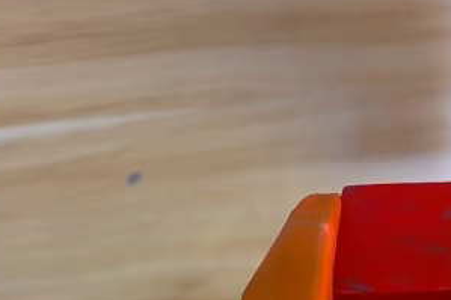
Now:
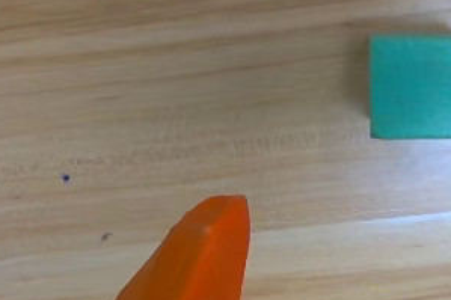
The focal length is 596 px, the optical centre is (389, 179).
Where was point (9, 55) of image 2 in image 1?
out of view
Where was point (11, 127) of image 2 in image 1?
out of view
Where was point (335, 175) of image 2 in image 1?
out of view
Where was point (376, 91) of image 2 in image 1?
out of view
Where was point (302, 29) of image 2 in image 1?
out of view
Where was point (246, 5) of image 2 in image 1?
out of view
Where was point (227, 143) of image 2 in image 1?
out of view
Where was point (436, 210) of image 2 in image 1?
out of view
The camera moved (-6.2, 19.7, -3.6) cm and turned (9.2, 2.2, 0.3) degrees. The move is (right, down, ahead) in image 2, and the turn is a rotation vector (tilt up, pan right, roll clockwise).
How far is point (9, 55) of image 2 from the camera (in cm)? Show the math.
Match in image 1: out of view, so can't triangulate
Depth by eye ≈ 26.5 cm
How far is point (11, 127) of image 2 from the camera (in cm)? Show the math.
Match in image 1: out of view, so can't triangulate
Depth by eye ≈ 27.5 cm
